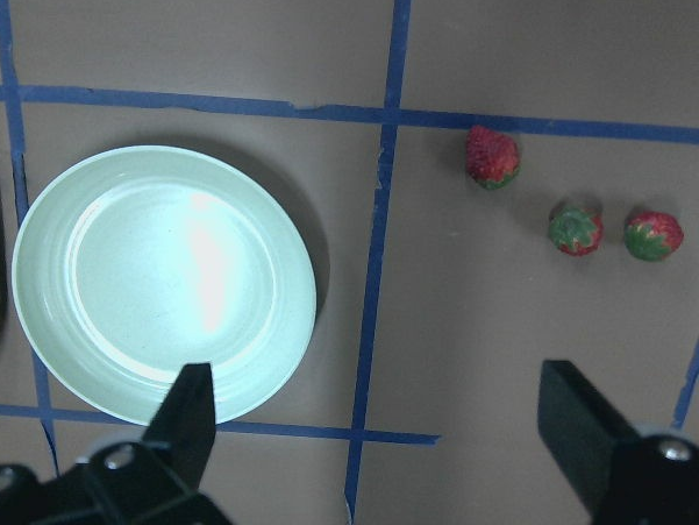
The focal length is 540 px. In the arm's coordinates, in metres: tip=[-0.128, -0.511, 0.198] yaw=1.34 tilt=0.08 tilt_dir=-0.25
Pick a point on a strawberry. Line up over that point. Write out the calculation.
Strawberry: pixel (493, 158)
Going straight down, the gripper lands at: (360, 212)
Offset right in the image ~ 0.077 m
Offset up in the image ~ 0.038 m
Image right, in the arm's axes = (cos(yaw), sin(yaw)) = (cos(1.34), sin(1.34)) = (0.229, 0.973)
Image up, in the arm's axes = (-sin(yaw), cos(yaw)) = (-0.973, 0.229)
Move = offset right * image right + offset up * image up = 0.077 * (0.229, 0.973) + 0.038 * (-0.973, 0.229) = (-0.019, 0.084) m
Goal = tip + move = (-0.128, -0.511) + (-0.019, 0.084) = (-0.147, -0.427) m
Length of the move = sqrt((-0.019)**2 + 0.084**2) = 0.086 m
Lined up to begin with (within 0.02 m)? 0.086 >= 0.02, so no
